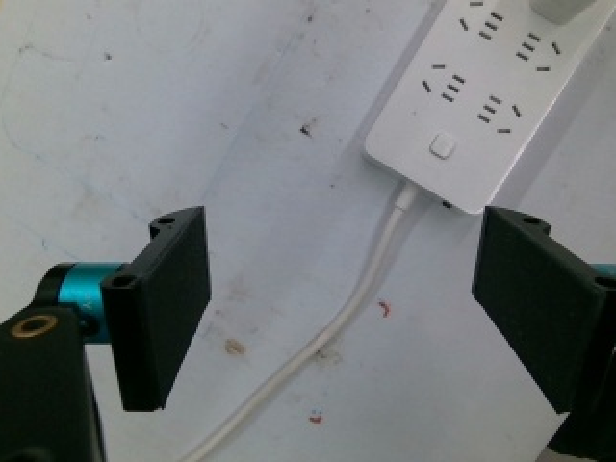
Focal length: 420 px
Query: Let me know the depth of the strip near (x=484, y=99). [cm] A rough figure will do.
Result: Roughly 25 cm from the viewpoint.
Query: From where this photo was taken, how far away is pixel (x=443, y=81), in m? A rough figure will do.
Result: It's roughly 0.25 m from the lens.
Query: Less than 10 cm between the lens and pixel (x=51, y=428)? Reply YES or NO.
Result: YES.
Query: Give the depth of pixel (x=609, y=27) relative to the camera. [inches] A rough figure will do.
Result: Roughly 10 in.
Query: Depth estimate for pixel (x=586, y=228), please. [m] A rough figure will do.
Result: The camera is 0.28 m from pixel (x=586, y=228).
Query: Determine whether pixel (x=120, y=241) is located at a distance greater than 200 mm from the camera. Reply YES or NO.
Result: YES.
